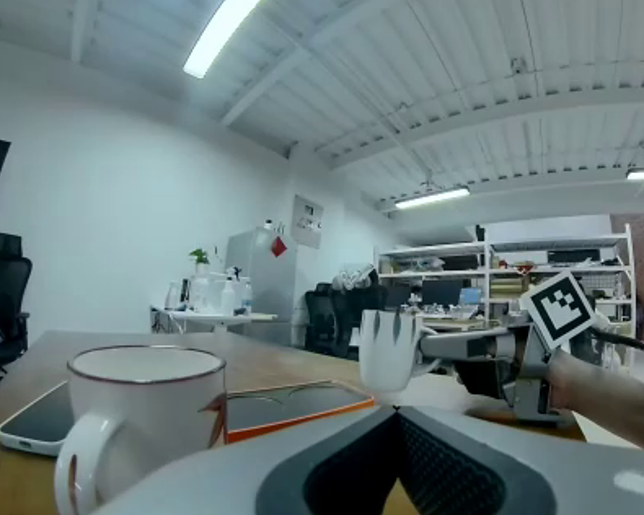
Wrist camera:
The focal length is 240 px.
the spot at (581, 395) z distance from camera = 13.4 cm
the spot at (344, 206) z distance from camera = 384.1 cm
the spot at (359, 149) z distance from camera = 331.4 cm
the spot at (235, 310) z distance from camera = 156.5 cm
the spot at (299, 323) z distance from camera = 275.6 cm
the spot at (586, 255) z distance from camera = 255.6 cm
